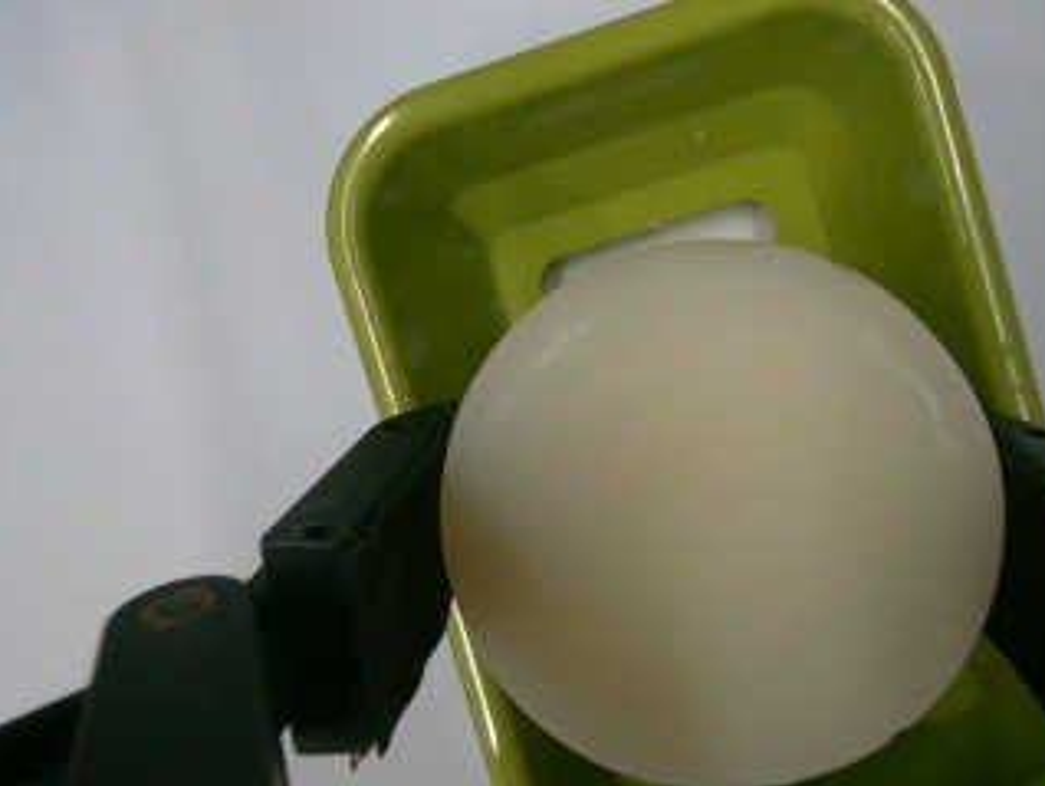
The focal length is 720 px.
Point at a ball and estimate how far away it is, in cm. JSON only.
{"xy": [724, 485], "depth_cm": 7.1}
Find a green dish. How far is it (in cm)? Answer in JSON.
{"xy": [718, 103], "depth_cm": 11.6}
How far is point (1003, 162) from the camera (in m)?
0.132
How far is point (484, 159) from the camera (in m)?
0.115
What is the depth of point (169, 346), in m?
0.149
